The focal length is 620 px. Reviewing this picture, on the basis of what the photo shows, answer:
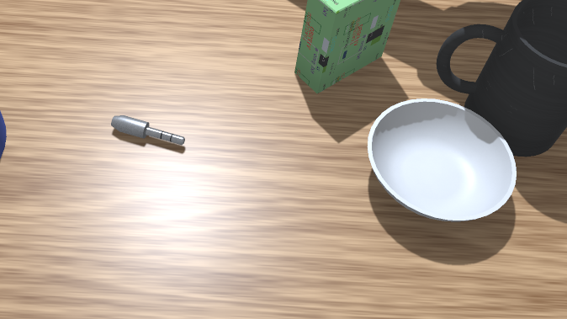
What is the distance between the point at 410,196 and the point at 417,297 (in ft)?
0.246

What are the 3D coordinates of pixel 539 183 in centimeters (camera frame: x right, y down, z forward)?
(19.1, 1.7, 48.0)

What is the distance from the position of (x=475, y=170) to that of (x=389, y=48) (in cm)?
13.8

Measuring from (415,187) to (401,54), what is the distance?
0.457 ft

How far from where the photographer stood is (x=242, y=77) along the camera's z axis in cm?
50.9

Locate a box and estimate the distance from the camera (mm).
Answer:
[348, 23], 458 mm

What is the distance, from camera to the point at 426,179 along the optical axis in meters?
0.465

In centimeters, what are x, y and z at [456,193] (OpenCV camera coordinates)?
(12.5, 2.4, 46.1)

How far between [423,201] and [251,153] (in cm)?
12.9

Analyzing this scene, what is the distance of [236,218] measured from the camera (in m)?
0.433

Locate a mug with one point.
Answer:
(531,79)

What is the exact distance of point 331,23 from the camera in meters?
0.445

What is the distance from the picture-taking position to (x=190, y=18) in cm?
54.3

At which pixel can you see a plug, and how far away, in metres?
(143, 129), 0.453 metres

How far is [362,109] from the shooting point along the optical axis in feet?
1.649

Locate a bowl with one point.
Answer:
[441, 160]

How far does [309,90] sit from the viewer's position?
509mm

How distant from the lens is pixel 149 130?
456 millimetres
